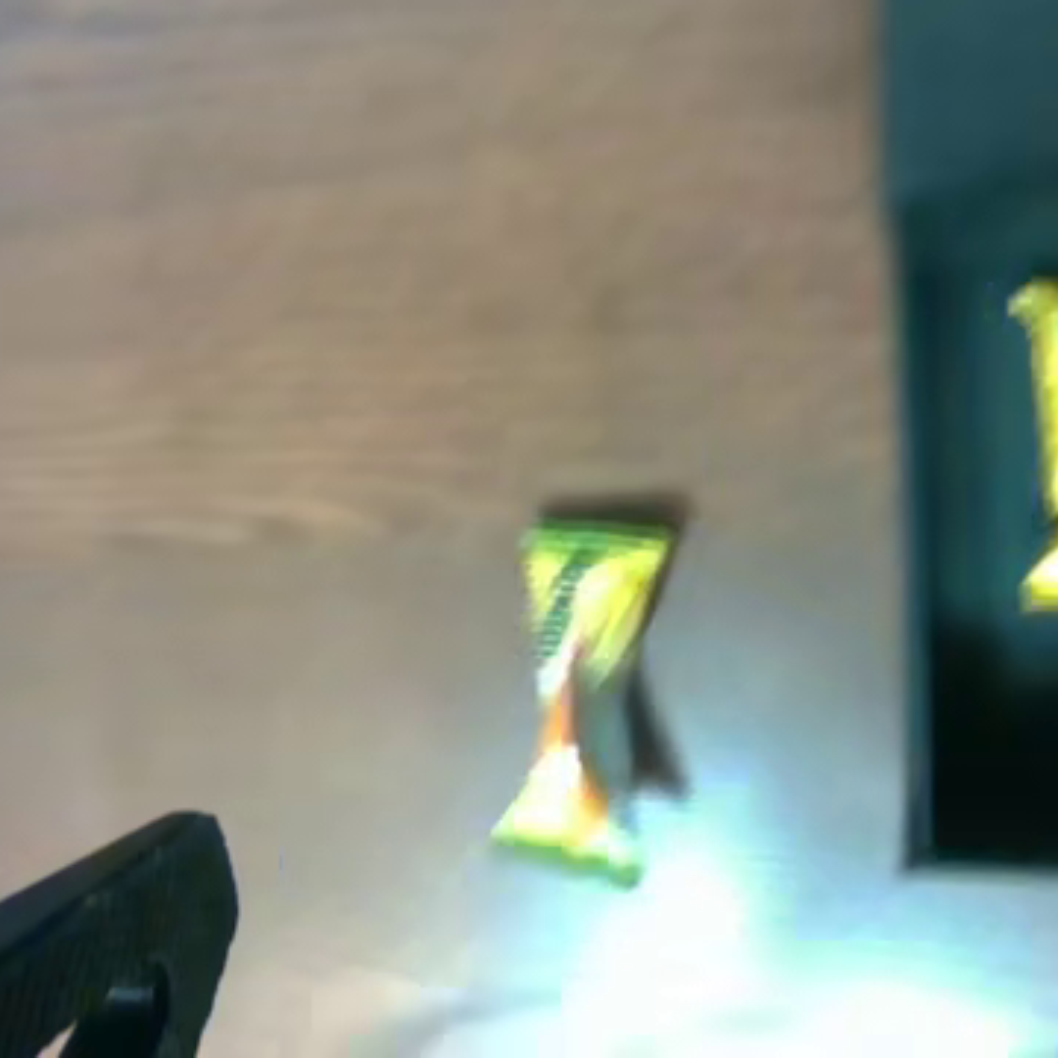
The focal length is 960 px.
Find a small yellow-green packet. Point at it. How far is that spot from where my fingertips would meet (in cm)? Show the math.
Where the fingertips would meet: at (652, 868), depth ≈ 9.5 cm
Small yellow-green packet: at (592, 692), depth ≈ 32.6 cm
Forward = object depth - fingertip depth = 32.6 - 9.5 = 23.1 cm
Right of the fingertips ≈ -2.3 cm
Down from the fingertips ≈ 2.2 cm
Total distance = √(forward² + right² + down²) = √(23.1² + (-2.3)² + 2.2²) = 23.3 cm
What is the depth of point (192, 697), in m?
0.41
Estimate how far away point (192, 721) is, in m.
0.41
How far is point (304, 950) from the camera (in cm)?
39.0
